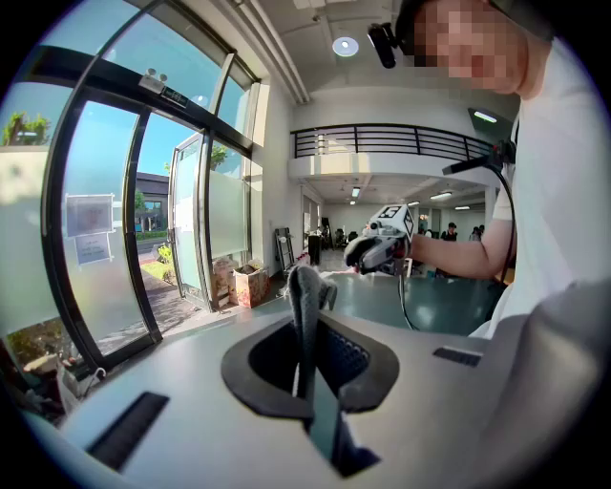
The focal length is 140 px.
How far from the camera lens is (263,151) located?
2371 millimetres

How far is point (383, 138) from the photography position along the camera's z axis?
9.327 ft

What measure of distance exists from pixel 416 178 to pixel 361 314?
138.81 inches

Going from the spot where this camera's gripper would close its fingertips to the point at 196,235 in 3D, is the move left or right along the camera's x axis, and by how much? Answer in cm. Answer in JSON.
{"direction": "left", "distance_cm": 141.4}

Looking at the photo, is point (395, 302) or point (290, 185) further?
point (290, 185)

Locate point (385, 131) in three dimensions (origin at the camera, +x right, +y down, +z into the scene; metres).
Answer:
(1.999, -2.817, 2.773)

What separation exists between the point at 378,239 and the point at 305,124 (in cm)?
431.7

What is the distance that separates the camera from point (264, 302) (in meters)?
2.094

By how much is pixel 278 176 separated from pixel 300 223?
1.748 meters

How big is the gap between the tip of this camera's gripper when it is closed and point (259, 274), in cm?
216.1

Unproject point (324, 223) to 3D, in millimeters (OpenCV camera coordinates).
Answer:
(860, -911, 6306)

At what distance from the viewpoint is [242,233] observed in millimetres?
2503

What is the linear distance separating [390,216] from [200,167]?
219.7cm

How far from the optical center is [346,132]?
9.961 ft

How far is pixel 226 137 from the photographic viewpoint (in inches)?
68.09

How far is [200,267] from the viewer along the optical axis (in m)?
1.684

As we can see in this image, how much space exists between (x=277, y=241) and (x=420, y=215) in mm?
6295

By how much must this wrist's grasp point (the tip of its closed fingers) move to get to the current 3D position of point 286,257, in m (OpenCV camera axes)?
(-0.413, 0.240, 3.152)

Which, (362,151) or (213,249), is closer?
(213,249)

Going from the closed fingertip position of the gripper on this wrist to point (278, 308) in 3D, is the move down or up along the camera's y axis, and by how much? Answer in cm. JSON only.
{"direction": "down", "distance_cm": 86.4}

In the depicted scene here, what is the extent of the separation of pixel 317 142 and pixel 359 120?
48.19 inches

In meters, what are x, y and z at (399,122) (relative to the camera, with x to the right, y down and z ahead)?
(2.384, -3.068, 2.597)

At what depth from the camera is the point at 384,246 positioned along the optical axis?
25.7 centimetres

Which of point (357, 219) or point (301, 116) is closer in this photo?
point (301, 116)

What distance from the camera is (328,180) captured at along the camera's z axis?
394.0 cm

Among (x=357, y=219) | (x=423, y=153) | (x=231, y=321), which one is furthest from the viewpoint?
(x=357, y=219)

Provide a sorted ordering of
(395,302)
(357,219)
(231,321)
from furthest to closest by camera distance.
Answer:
(357,219) → (395,302) → (231,321)
